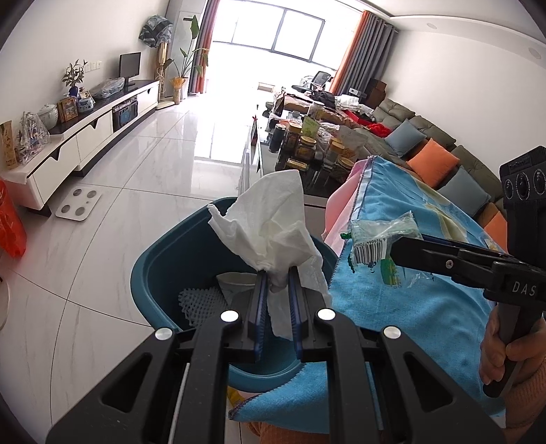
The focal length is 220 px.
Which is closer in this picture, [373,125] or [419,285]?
[419,285]

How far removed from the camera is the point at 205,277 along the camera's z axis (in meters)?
0.320

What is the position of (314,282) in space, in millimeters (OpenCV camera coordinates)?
(24, 36, 124)

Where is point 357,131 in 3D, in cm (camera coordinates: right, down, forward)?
(89.8, -95.8, 201.8)

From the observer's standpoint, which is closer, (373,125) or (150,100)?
(150,100)

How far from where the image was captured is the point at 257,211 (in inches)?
5.24

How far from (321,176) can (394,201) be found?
78.8 centimetres

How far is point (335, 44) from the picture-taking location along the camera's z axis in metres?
3.496

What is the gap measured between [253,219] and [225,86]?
468.9cm

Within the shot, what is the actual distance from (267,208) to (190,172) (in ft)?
4.848

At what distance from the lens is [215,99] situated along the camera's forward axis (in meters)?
2.961

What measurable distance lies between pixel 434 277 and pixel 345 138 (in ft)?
3.308

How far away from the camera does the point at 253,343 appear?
70 millimetres

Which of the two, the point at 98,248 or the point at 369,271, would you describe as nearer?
the point at 369,271

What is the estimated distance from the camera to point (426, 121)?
1.801 metres

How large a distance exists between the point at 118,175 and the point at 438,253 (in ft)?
5.427

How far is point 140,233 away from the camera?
0.960m

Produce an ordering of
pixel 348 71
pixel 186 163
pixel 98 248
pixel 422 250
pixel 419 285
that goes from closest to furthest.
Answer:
pixel 422 250, pixel 419 285, pixel 98 248, pixel 186 163, pixel 348 71

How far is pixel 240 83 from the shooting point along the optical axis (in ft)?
13.198

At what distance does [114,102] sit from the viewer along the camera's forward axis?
1.196m

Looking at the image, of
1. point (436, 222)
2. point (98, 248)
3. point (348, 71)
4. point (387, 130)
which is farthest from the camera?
point (348, 71)

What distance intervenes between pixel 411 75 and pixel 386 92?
60.4cm

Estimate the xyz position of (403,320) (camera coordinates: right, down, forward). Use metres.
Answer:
(0.111, 0.085, 0.145)
